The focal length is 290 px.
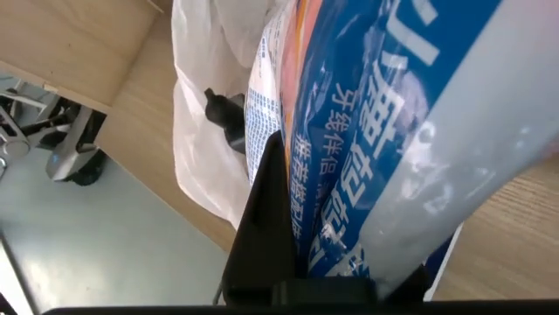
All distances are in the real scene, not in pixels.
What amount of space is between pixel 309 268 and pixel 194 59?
0.336 metres

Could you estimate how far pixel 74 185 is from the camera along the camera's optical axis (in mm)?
1824

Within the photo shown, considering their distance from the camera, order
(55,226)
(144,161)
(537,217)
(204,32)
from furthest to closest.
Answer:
(55,226)
(144,161)
(204,32)
(537,217)

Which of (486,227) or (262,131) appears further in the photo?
(486,227)

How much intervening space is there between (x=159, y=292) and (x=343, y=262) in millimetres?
1517

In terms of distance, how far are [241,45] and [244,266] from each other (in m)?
0.422

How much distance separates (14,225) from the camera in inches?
79.76

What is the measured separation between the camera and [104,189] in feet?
5.525

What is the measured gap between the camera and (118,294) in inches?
56.45

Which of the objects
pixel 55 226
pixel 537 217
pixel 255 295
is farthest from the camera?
pixel 55 226

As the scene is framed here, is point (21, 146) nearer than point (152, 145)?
No

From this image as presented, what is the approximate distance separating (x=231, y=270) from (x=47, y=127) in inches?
80.61

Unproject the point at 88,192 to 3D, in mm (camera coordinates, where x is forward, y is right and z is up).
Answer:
(1741, -1167, -226)

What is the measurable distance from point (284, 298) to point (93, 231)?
1.943 meters

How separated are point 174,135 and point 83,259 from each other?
166.1cm

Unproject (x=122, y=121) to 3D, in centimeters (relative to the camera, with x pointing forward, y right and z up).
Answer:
(59.5, -32.7, 7.3)

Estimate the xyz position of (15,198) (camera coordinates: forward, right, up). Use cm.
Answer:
(211.9, -197.0, -31.5)

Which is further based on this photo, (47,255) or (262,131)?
(47,255)

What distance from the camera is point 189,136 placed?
37.1 centimetres

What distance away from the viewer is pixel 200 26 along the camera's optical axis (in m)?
0.352

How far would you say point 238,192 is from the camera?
0.355 m

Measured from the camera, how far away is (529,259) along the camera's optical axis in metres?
0.265

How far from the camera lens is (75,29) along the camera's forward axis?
1.798 ft
